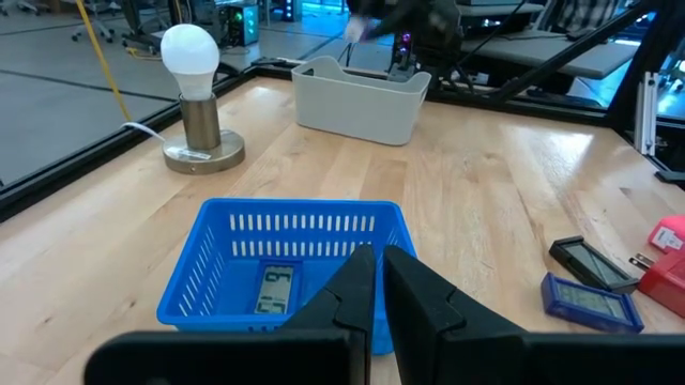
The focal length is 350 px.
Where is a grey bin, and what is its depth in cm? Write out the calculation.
Position in the image: (360, 107)
Endpoints: (294, 90), (419, 110)
Size in the image = sqrt((419 - 294)^2 + (110 - 90)^2) = 127 px
Physical size: about 18.4 cm
Distance = focal length * physical size / size in the image = 350 * 18.4 / 127 = 50.7 cm
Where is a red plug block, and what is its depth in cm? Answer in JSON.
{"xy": [661, 282], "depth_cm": 28.8}
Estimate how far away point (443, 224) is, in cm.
36.6
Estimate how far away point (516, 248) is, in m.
0.342
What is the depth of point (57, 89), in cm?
275.9
